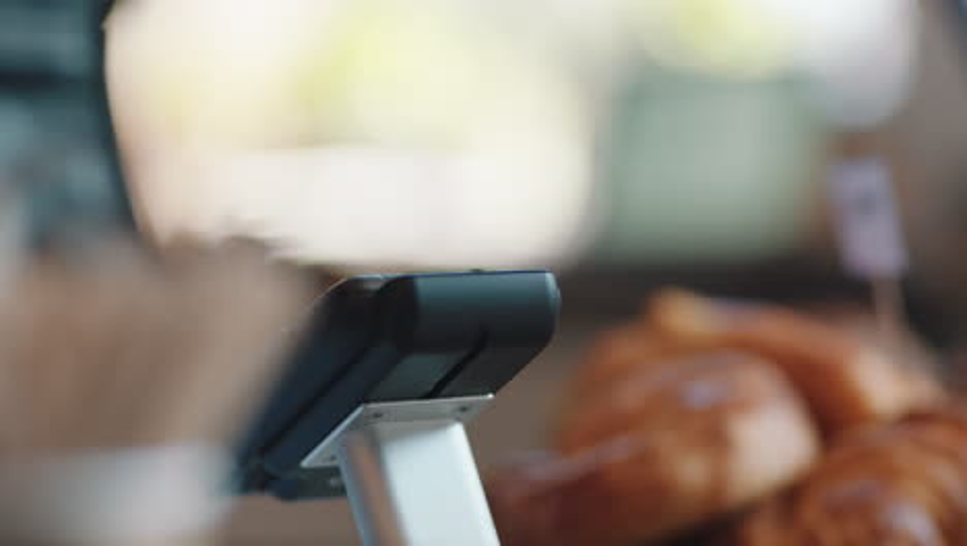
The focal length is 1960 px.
the croissant at (777, 340) end-to-end length (inches) ... 6
approx. length of the white price tag (inches) ... 2
measured depth of the croissant at (777, 340) (inches) ... 32
